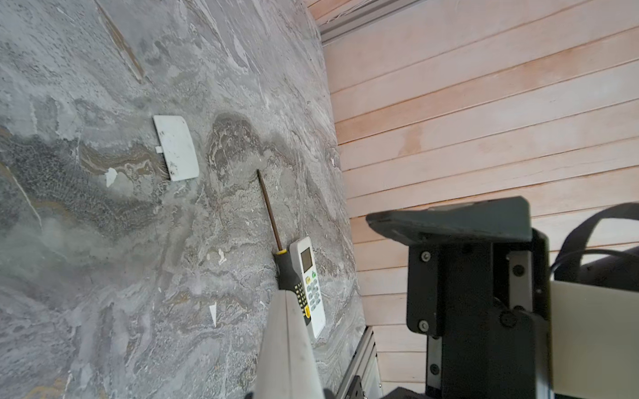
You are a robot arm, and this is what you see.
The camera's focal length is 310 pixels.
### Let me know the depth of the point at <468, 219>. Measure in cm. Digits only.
14.6

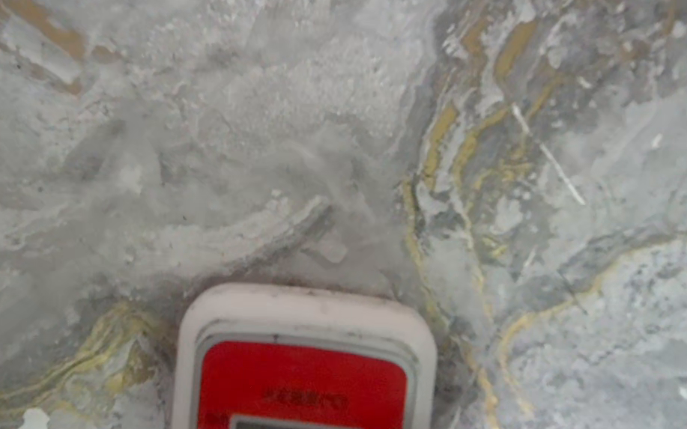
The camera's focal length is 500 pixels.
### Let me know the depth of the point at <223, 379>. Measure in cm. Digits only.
10.1

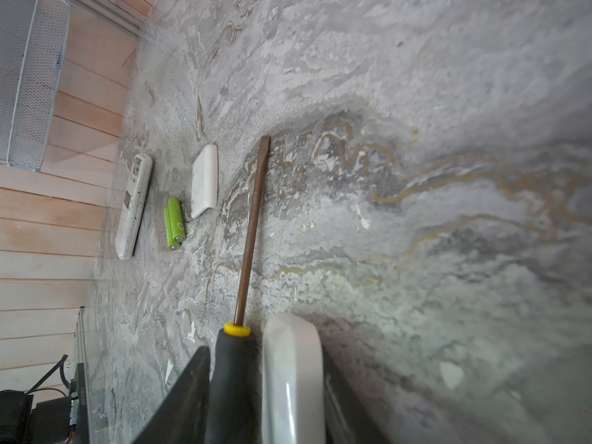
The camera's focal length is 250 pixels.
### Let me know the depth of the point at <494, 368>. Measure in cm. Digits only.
6.9

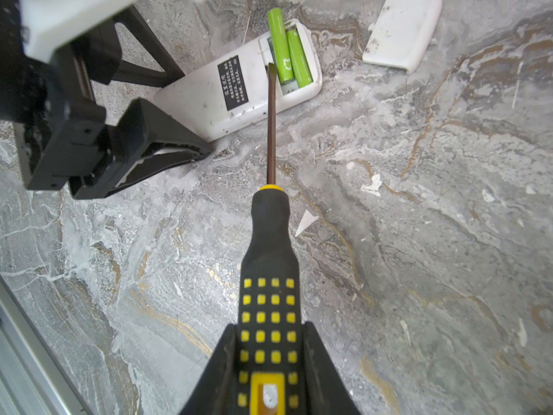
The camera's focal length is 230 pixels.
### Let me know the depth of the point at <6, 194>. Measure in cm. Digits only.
24.6

